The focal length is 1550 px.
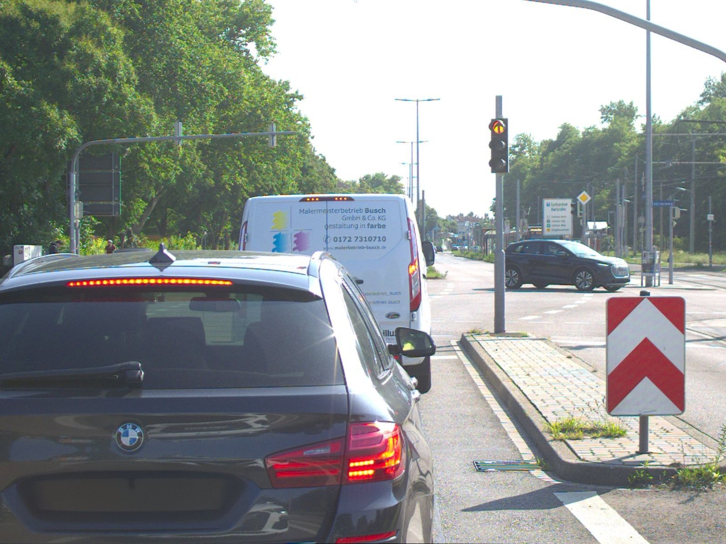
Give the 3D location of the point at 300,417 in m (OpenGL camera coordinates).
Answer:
(-0.18, -0.42, -4.53)

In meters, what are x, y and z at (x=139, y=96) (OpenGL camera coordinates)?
(-8.52, 6.66, -59.49)

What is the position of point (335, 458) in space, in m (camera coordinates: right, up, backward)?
(-0.08, -0.54, -4.55)

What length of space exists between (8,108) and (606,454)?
1878 inches

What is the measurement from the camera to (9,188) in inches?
2296

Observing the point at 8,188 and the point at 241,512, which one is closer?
the point at 241,512

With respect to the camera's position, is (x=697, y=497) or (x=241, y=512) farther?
(x=697, y=497)

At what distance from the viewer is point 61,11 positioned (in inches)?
2306

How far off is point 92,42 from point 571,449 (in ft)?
167

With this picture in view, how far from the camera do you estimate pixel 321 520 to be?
178 inches

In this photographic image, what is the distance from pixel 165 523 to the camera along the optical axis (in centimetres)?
452

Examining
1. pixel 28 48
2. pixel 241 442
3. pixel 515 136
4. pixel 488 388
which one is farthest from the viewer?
pixel 28 48

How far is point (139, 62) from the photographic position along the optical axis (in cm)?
6058

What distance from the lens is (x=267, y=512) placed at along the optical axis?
4.34 m

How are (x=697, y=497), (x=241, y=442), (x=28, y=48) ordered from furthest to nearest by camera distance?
1. (x=28, y=48)
2. (x=697, y=497)
3. (x=241, y=442)

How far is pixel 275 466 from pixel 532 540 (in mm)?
3631

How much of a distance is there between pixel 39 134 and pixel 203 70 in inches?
504

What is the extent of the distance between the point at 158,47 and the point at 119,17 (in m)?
5.65

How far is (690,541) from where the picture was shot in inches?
313

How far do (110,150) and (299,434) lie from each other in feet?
195

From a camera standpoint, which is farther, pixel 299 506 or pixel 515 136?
pixel 515 136

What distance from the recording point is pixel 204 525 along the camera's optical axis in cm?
457

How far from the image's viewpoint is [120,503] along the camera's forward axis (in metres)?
4.60
